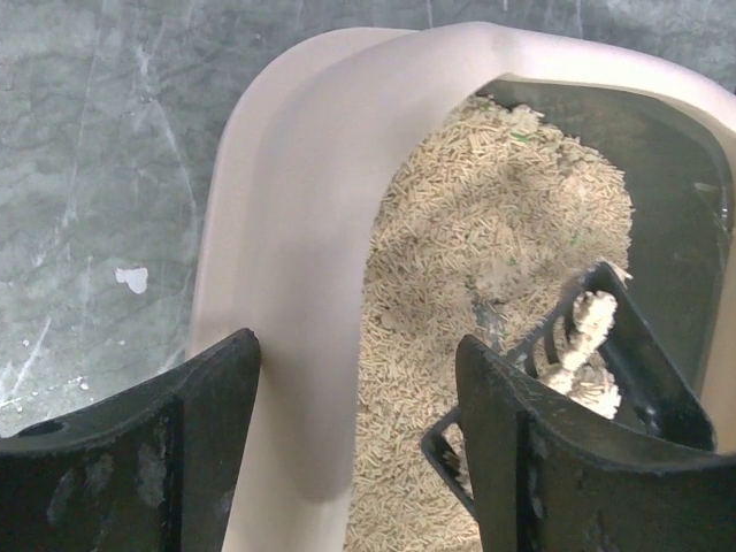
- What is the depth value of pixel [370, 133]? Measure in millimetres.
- 121 millimetres.
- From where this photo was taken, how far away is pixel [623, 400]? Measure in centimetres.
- Depth: 22.1 centimetres.
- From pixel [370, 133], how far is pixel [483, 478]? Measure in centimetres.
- approx 8.5 centimetres
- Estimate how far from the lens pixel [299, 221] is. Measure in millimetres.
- I'd estimate 129 millimetres.
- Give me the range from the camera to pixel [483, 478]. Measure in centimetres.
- I'd estimate 11.1 centimetres.
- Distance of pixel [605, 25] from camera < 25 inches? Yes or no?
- Yes
